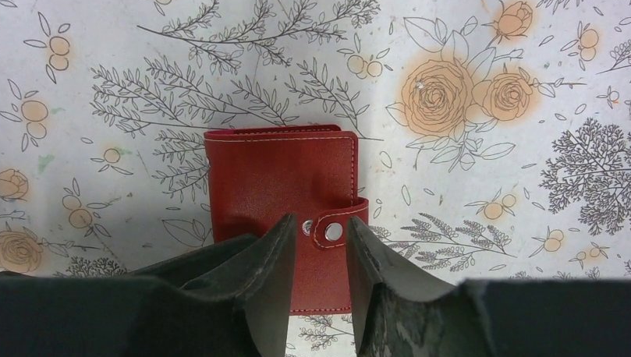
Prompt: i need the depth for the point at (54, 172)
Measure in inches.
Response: 7.3 in.

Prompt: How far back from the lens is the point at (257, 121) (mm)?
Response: 183 mm.

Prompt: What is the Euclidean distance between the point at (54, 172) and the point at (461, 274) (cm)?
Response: 24.4 cm.

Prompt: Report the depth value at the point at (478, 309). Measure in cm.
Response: 3.1 cm.

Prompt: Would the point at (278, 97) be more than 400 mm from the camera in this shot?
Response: No.

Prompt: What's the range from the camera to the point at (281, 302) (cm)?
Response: 9.8 cm.

